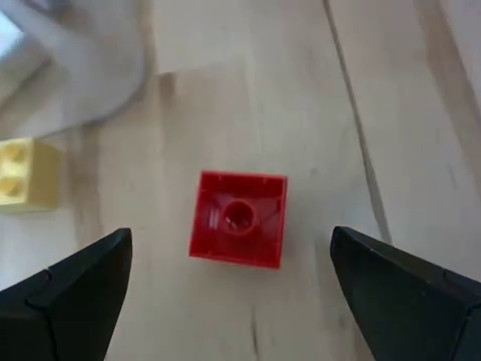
Calculate the end-effector-frame translation, excluding approach, that aligns the gripper with the yellow brick near 15,174. Answer in cm. Answer in JSON. Count right and down as positive. Answer: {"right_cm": -9.6, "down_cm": -0.9}
What is the current distance between the fingertips and the red brick near 238,218, in cm? Answer in JSON. Answer: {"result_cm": 1.0}
Say the depth of the yellow brick near 15,174. Answer in cm. Answer in JSON. Answer: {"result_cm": 14.6}
